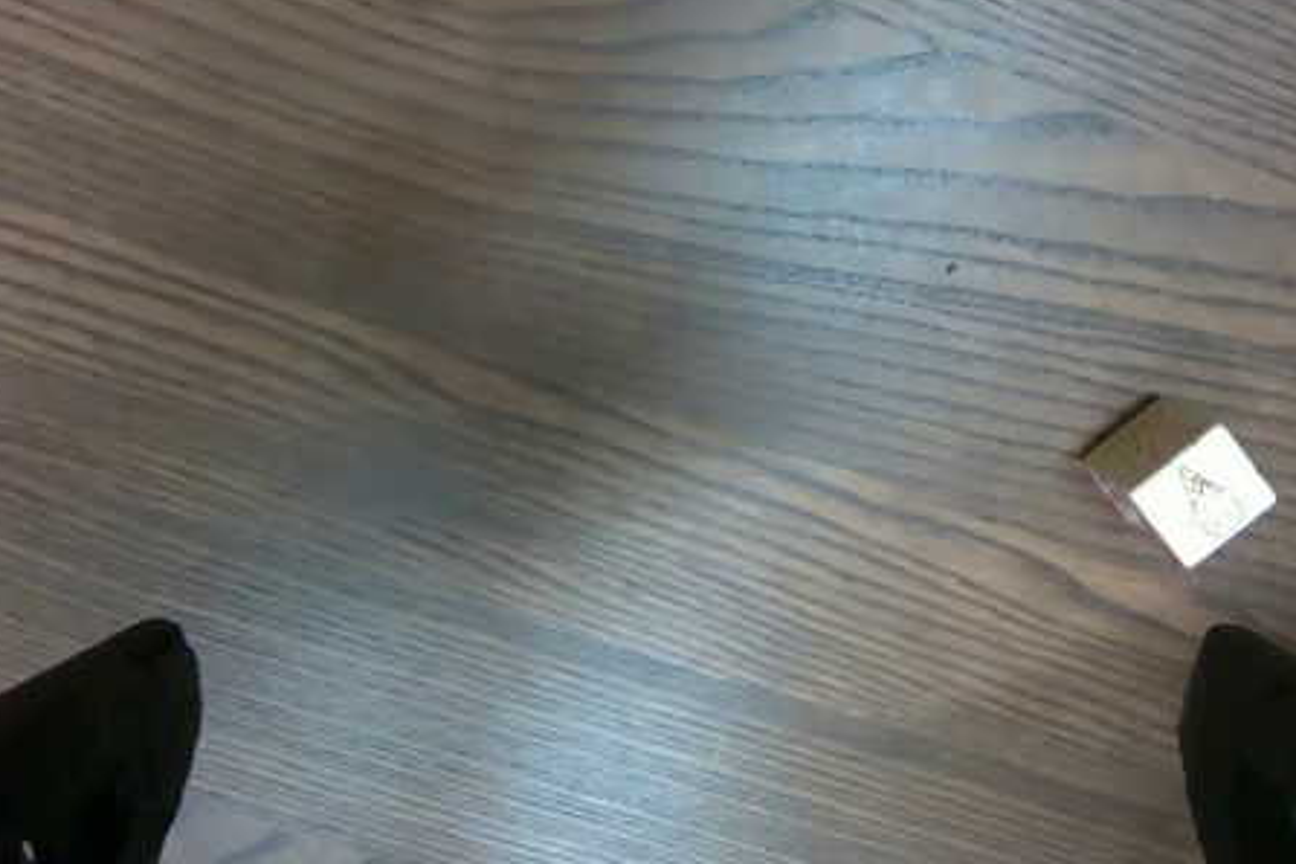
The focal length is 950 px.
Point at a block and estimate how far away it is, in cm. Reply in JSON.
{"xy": [1172, 471], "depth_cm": 24.7}
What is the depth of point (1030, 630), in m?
0.287
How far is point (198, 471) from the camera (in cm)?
26.4
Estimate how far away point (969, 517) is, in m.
0.279
